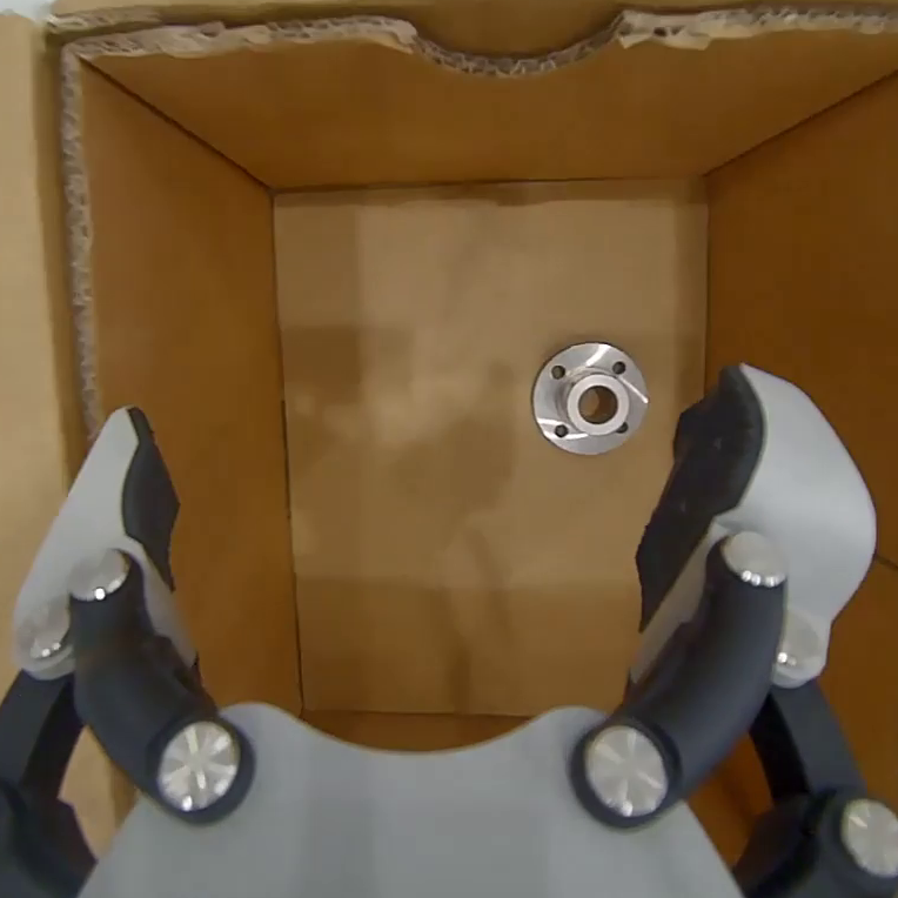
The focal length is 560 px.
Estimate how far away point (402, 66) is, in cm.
14.8
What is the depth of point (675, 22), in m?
0.13
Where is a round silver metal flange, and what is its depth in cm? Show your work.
Pixel: (591, 388)
Edges: (541, 430), (636, 367)
Size in the image = sqrt((636 - 541)^2 + (430 - 367)^2) = 114 px
Actual size: about 5.6 cm
Depth = focal length * actual size / size in the image = 560 * 5.6 / 114 = 27.5 cm
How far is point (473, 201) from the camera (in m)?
0.28
